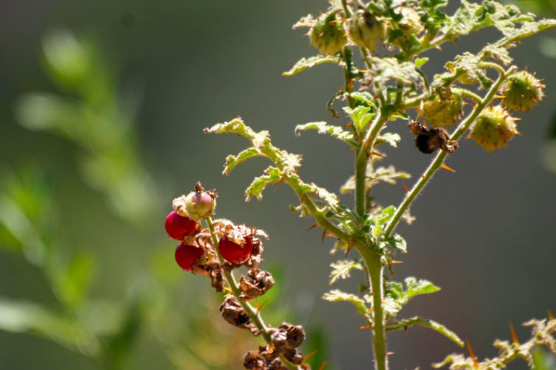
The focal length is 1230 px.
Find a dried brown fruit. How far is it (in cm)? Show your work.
Location: (431, 138)
Endpoints: (408, 125), (456, 149)
Size in pixels = sqrt((456 - 408)^2 + (149 - 125)^2) = 54 px
Physical size: about 2.3 cm
Depth = focal length * physical size / size in pixels = 1230 * 2.3 / 54 = 52.4 cm
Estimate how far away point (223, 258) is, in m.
0.521
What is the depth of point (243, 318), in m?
0.522
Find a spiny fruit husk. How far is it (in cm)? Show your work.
Location: (493, 128)
Endpoints: (476, 143), (509, 114)
Size in pixels = sqrt((509 - 476)^2 + (143 - 114)^2) = 44 px
Physical size: about 1.9 cm
Depth = focal length * physical size / size in pixels = 1230 * 1.9 / 44 = 53.1 cm
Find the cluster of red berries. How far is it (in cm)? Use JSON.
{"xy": [249, 288], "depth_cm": 51.5}
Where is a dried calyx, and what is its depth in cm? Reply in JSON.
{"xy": [273, 362], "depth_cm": 52.8}
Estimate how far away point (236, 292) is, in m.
0.516
